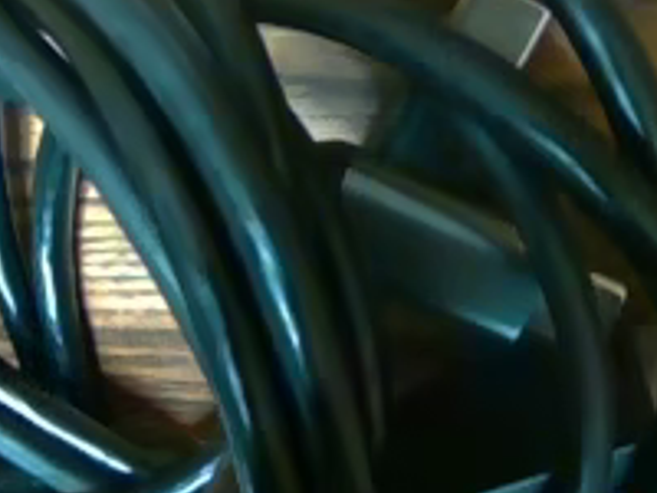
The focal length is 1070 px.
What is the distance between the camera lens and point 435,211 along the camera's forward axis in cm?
9.7

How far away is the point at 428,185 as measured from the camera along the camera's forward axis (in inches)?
3.88

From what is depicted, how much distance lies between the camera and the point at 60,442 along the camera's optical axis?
0.416ft

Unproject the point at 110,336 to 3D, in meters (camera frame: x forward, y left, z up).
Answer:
(0.135, 0.027, -0.011)

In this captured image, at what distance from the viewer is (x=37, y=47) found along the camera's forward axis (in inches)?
3.52

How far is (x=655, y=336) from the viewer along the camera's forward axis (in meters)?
0.10

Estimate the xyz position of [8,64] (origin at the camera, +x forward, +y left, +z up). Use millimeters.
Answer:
(90, 27, 16)

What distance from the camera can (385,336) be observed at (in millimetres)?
104

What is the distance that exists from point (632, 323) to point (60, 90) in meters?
0.06

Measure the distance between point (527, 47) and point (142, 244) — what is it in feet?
0.12

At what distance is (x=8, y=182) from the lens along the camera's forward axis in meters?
0.13

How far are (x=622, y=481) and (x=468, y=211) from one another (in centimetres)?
3.0

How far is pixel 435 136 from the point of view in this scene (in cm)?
9.9

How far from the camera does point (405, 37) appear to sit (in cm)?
9.0

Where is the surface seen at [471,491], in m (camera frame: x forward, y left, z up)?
(0.105, -0.014, -0.023)

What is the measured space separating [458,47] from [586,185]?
16 mm
